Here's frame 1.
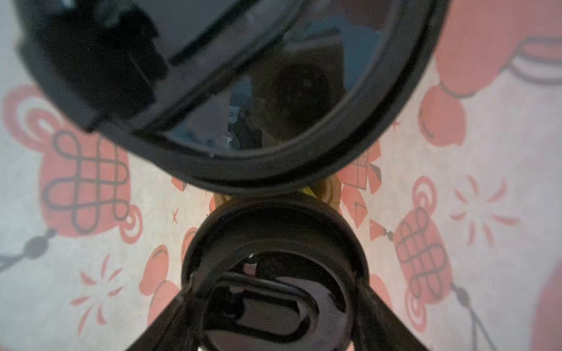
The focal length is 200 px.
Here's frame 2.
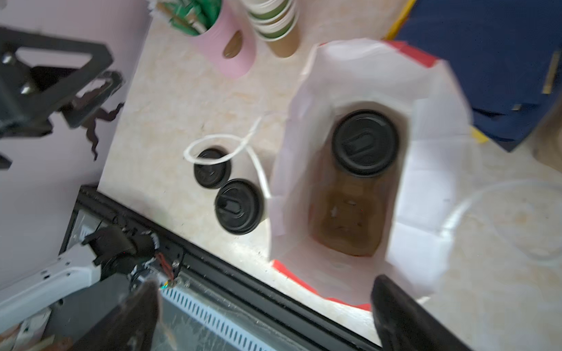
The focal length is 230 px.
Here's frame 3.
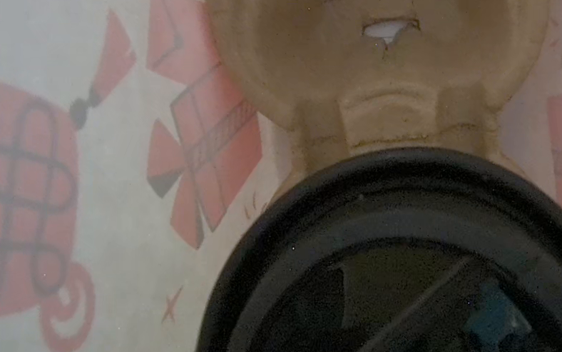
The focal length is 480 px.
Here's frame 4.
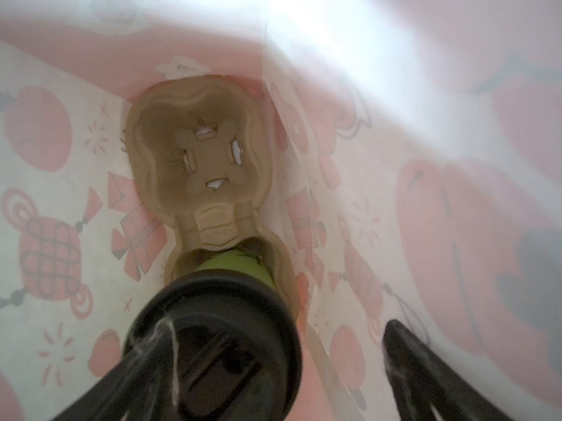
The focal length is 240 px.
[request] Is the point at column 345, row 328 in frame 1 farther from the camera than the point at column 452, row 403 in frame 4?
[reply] yep
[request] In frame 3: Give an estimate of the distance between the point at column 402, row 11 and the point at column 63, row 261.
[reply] 11.9 centimeters
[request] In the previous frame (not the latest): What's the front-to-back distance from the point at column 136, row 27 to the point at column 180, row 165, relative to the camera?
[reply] 2.1 centimeters
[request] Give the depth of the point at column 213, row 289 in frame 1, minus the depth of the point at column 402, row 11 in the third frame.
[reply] -8.6 centimeters
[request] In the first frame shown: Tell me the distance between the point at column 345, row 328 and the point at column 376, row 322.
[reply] 1.9 centimeters
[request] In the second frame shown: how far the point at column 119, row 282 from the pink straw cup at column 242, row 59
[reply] 60.5 centimeters
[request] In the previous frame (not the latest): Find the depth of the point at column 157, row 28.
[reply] 13.9 centimeters
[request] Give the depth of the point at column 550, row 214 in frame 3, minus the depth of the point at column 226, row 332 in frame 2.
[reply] -42.3 centimeters
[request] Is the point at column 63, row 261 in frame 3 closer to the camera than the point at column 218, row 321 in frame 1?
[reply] nope
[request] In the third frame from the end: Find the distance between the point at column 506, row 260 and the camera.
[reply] 38.4 centimeters
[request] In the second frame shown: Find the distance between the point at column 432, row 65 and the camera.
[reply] 19.3 centimeters
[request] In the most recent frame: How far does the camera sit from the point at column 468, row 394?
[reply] 6.1 centimeters
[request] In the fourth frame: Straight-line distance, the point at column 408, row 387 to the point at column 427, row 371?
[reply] 1.8 centimeters
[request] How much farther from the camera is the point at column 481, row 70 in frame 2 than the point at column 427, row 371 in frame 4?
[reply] 28.8 centimeters
